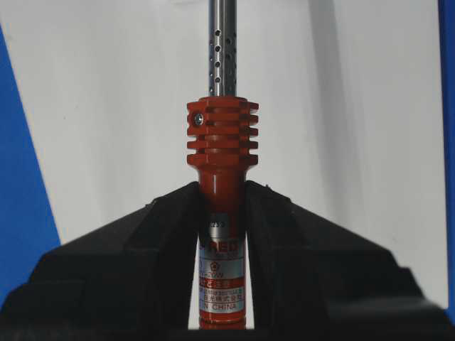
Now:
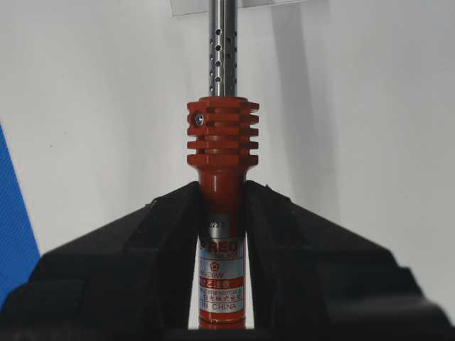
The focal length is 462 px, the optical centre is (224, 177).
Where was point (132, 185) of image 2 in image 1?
[137, 153]
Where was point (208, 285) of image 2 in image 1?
moved
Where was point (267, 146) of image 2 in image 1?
hidden
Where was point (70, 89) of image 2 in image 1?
[83, 66]
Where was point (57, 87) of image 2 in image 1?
[72, 65]
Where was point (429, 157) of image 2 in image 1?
[402, 124]
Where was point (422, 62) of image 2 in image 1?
[391, 38]
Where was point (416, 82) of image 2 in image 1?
[387, 56]
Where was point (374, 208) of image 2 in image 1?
[355, 172]
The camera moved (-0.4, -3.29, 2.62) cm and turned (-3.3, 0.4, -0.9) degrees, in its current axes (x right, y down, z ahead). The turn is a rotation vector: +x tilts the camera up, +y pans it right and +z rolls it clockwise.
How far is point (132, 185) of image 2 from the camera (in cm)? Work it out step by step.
Same point in image 1: (137, 153)
Lens distortion: small
With the camera's turn undone = (137, 153) rotated by (3.3, -0.4, 0.9) degrees = (134, 125)
Parallax in y = 125 − 185 = -60 px
Pixels from centre = 125 − 177 = -52 px
Depth = (focal length × move down − pixels from centre × move ahead) ÷ parallax = (462 × (-3.29) − (-52) × 2.62) ÷ (-60) = (-1519.98 − (-136.24)) ÷ (-60) = -1383.74 ÷ (-60) = 23.1 cm
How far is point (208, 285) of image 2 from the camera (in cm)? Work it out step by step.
Same point in image 1: it moved, so can't triangulate
Estimated depth ≈ 15.5 cm
